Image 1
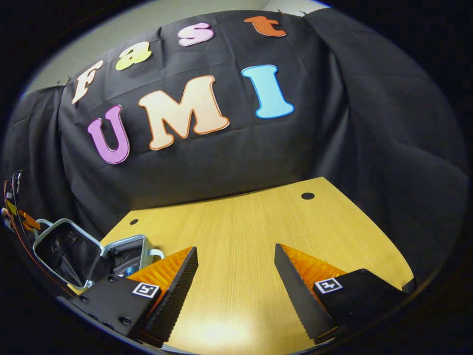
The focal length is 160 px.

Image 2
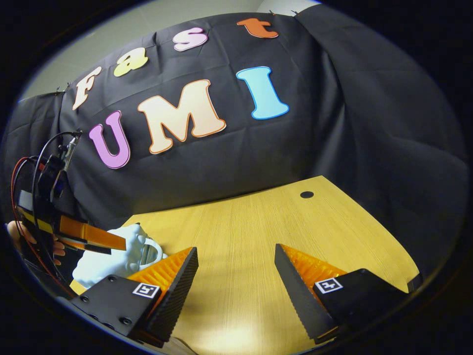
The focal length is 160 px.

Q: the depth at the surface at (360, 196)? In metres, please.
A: Depth: 0.688 meters.
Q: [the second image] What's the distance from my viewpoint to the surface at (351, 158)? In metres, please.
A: That's 0.686 meters.
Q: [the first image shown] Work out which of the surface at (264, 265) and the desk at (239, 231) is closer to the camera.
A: The surface at (264, 265), by the look of it.
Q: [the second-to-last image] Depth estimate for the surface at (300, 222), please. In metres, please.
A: It's about 0.486 meters away.
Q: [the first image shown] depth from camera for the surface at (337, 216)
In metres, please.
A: That's 0.450 meters.
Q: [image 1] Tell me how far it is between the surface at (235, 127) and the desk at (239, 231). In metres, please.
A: Roughly 0.479 meters.
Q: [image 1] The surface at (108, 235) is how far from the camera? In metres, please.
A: Estimated at 0.609 meters.
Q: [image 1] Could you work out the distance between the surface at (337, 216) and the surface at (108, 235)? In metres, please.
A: Somewhere around 1.126 meters.
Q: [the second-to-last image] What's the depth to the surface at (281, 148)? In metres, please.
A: Roughly 0.684 meters.
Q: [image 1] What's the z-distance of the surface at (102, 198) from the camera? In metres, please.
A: Maybe 0.734 meters.
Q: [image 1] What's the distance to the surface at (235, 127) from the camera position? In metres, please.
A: The surface at (235, 127) sits about 0.644 meters away.
